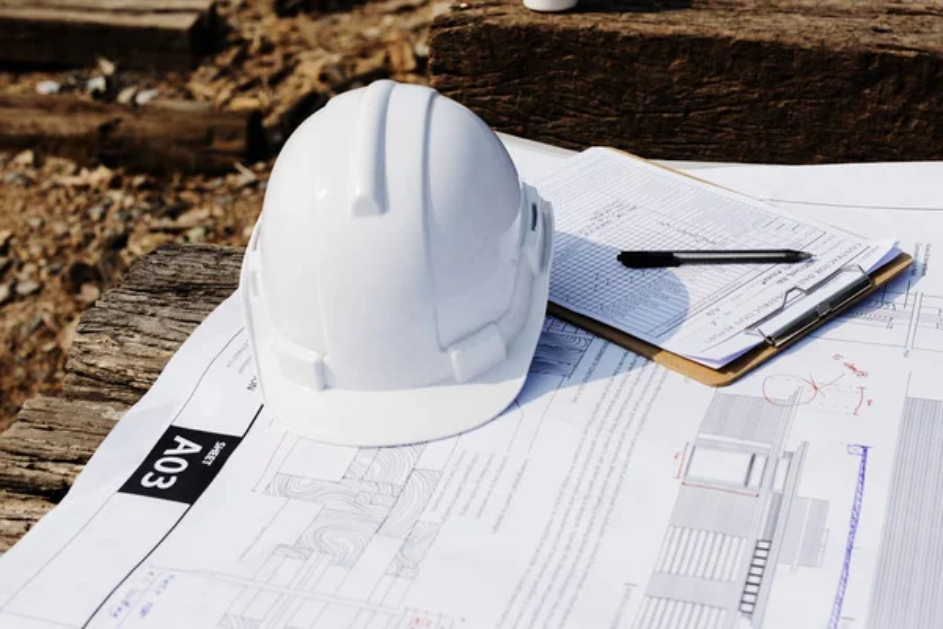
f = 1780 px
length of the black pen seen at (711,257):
0.15 m.
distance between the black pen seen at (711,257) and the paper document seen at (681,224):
0.06 m.
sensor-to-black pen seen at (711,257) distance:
1.36 m.
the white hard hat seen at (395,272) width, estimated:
0.20 m.
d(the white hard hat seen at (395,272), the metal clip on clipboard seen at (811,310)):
0.32 m.
